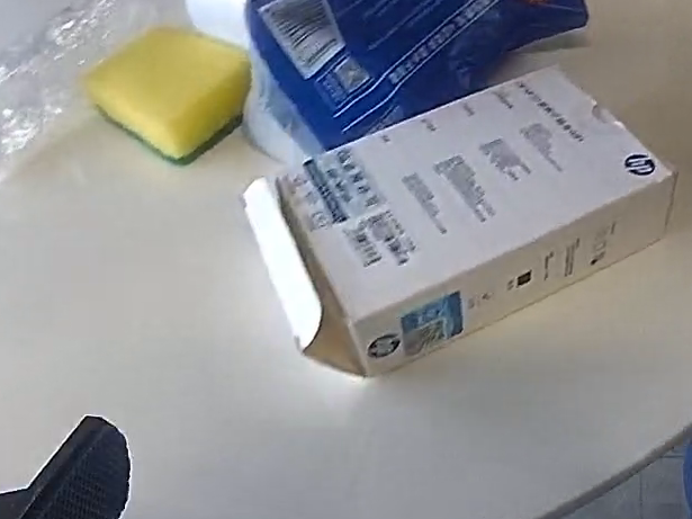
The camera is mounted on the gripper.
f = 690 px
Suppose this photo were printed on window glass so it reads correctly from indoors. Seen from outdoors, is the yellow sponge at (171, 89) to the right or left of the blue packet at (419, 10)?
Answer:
right
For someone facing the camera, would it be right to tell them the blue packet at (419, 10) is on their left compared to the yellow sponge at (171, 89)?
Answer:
yes
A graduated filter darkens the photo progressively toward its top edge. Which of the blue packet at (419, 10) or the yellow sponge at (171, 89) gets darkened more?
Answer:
the blue packet
